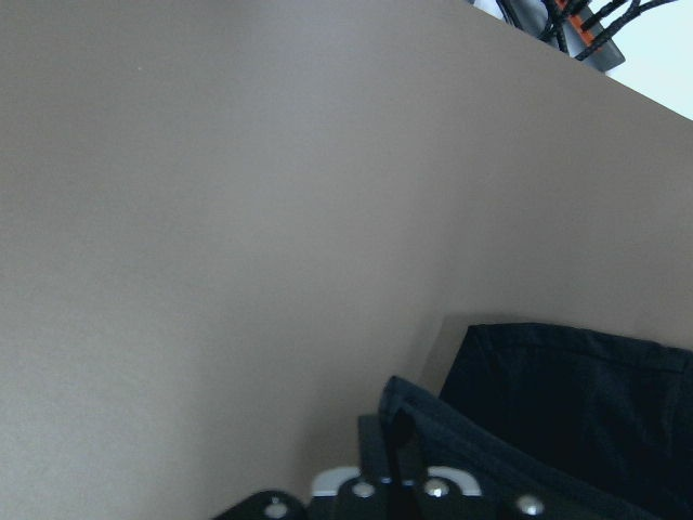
Comparing the surface at column 174, row 348 with the surface at column 428, row 91, the nearer to the camera is the surface at column 174, row 348.
Judging by eye, the surface at column 286, row 56 is 11.1 inches from the camera.
Relative to the camera, the surface at column 244, row 222 sits at a depth of 10.0 inches.
The real-world distance between the surface at column 298, row 437 and the surface at column 174, row 348 is approximately 2.7 inches.
